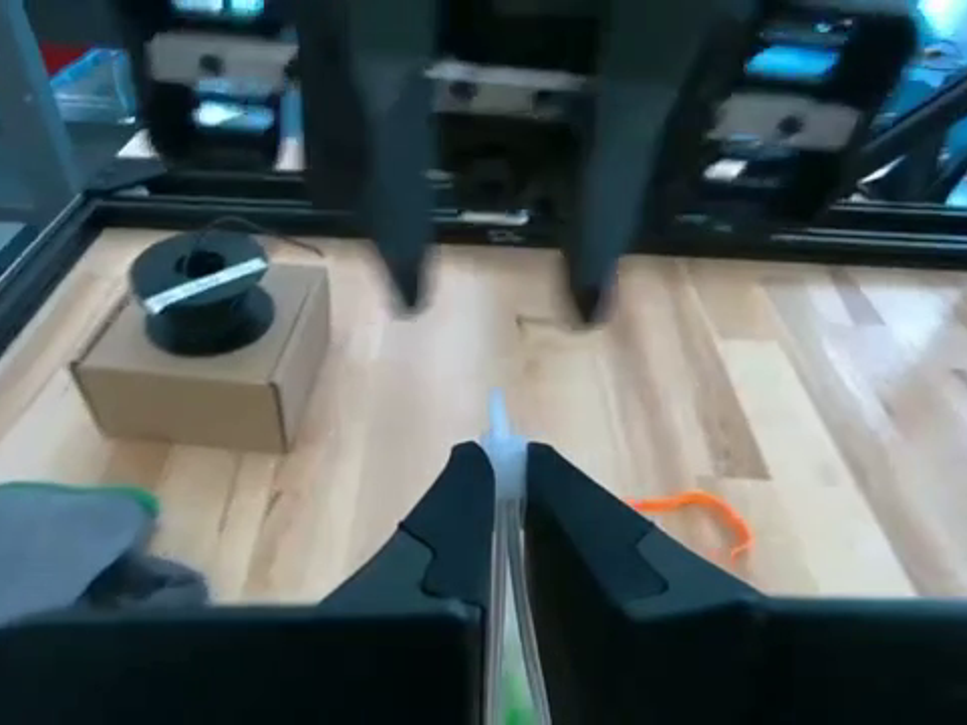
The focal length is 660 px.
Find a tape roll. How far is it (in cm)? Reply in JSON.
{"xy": [196, 272], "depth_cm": 32.3}
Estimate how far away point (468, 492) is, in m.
0.09
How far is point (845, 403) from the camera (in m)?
0.39
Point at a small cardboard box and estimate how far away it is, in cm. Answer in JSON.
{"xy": [224, 401], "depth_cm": 32.5}
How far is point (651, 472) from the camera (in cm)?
34.7
